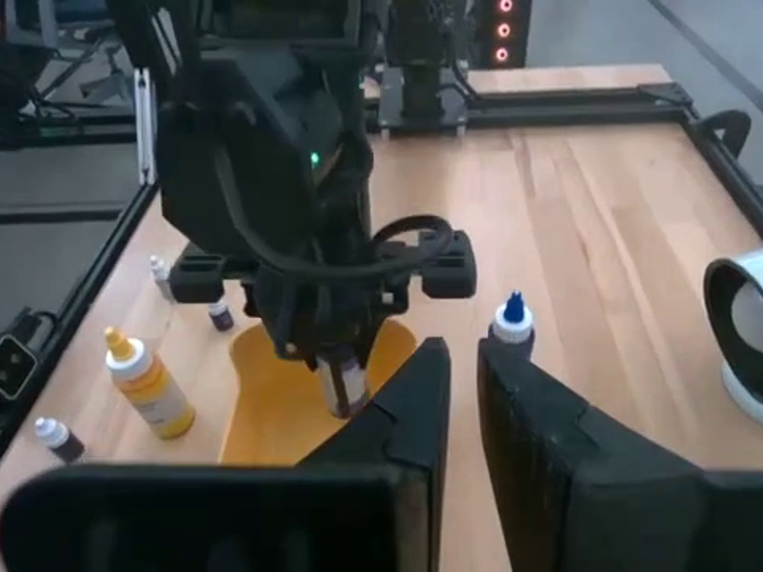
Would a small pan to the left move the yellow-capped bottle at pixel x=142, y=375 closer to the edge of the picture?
no
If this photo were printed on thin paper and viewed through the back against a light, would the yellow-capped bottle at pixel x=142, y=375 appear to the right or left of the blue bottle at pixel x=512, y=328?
right
